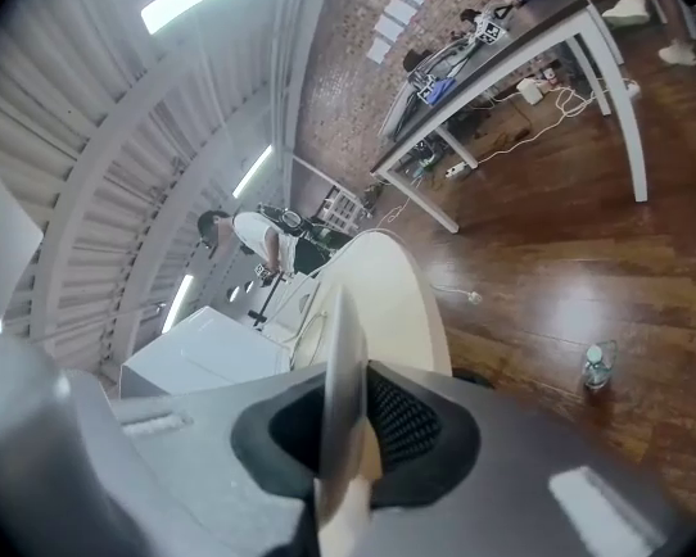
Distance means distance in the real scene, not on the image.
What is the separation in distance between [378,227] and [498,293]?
7.365 ft

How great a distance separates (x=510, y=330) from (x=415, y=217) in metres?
1.536

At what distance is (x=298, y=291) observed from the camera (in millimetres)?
612

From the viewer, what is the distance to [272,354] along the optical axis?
404 millimetres

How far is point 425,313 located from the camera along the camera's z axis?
0.163m

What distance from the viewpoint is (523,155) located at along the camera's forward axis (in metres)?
0.866

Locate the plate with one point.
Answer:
(343, 357)

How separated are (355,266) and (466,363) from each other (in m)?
0.738

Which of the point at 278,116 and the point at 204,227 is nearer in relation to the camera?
the point at 204,227

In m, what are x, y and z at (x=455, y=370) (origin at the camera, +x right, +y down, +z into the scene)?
(0.490, 0.431, 0.785)

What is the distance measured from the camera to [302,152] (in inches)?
167.29

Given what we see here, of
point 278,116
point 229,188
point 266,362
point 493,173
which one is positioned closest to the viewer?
point 266,362

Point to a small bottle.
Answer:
(597, 365)

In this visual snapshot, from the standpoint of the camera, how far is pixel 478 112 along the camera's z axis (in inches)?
58.05

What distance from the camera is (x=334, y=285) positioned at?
0.477 m

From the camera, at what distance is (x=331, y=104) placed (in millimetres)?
2576

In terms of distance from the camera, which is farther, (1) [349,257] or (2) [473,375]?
(2) [473,375]

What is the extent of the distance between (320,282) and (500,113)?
2282 millimetres

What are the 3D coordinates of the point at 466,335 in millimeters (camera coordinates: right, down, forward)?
(567, 280, 827)
